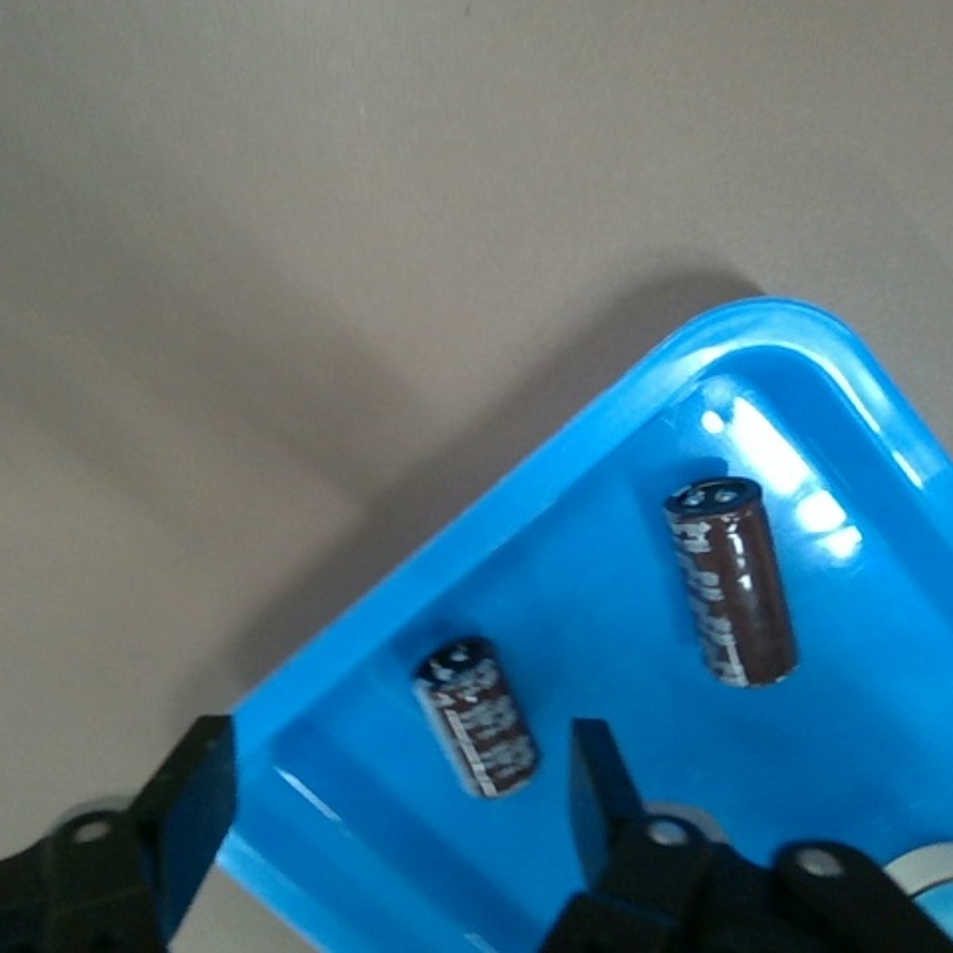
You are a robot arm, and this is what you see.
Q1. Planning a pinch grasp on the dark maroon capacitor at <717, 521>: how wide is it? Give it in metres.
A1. 0.03 m or so.

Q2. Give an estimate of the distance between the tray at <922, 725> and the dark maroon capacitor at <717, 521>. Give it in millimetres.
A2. 129 mm or so.

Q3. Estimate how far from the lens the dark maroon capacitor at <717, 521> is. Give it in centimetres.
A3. Roughly 22 cm from the viewpoint.

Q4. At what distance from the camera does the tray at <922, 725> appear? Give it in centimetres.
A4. 27 cm, roughly.

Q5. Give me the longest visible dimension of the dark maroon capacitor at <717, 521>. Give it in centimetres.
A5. close to 7 cm

